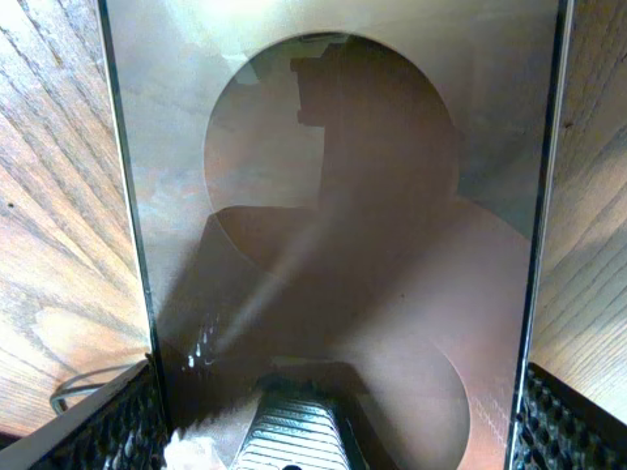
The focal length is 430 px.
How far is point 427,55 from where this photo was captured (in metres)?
0.07

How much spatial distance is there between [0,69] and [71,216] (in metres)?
0.05

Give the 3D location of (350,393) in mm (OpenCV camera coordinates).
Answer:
(8, 33, 89)

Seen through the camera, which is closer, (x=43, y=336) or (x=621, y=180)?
(x=621, y=180)

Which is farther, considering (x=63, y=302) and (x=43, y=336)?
(x=43, y=336)

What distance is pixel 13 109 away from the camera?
4.40 inches

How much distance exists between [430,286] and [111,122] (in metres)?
0.09

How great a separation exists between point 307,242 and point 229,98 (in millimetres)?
29

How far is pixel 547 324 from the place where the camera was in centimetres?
24.9

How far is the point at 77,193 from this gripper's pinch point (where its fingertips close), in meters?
0.10

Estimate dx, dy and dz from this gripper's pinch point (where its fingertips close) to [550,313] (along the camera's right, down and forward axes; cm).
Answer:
(13.1, 1.2, 14.1)

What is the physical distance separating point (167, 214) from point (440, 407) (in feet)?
0.22

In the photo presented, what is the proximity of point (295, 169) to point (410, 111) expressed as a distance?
0.02 meters

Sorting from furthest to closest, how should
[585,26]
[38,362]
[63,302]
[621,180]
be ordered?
[38,362] → [63,302] → [621,180] → [585,26]

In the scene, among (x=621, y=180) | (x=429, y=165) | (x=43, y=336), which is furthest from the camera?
(x=43, y=336)

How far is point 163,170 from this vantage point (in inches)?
3.19

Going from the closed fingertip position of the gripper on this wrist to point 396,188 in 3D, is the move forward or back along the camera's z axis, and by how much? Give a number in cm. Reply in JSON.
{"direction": "back", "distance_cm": 1.9}

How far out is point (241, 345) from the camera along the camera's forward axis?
0.09 metres

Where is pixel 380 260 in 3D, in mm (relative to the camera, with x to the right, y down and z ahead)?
(13, 5, 80)

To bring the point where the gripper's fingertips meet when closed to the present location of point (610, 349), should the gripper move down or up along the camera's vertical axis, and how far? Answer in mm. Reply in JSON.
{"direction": "down", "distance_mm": 52}

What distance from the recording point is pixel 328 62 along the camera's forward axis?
71mm

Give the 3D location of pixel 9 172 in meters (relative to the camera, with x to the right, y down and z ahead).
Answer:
(-0.088, -0.018, 0.130)

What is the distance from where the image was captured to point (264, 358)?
88 millimetres

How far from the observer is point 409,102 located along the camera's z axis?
7.2cm

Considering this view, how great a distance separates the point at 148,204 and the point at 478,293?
0.216ft

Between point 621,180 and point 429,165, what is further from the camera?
point 621,180

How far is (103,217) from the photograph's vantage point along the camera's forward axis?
0.485 ft
